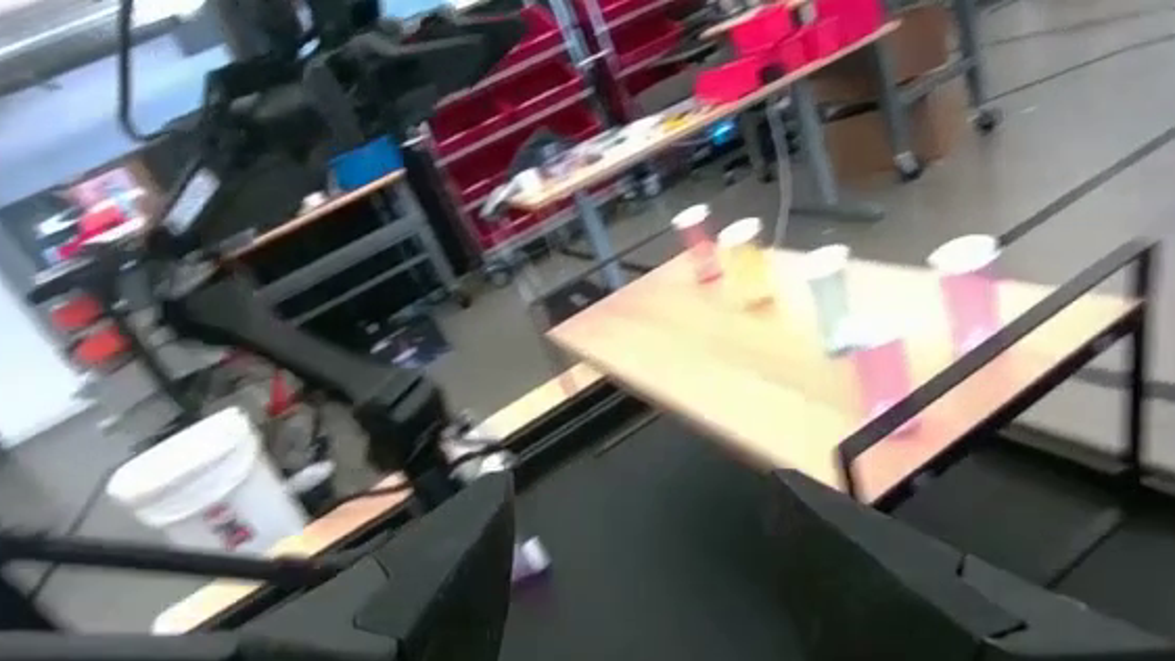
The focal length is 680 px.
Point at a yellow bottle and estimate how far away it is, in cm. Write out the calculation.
Location: (749, 285)
Edges: (737, 222), (752, 304)
Size in pixels = sqrt((752 - 737)^2 + (304 - 222)^2) = 83 px
Actual size: about 6.6 cm
Depth = focal length * actual size / size in pixels = 680 * 6.6 / 83 = 54.1 cm
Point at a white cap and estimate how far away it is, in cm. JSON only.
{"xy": [969, 252], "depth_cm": 33.6}
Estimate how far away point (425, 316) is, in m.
4.306
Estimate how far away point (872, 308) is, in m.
0.451
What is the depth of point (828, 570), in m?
0.084
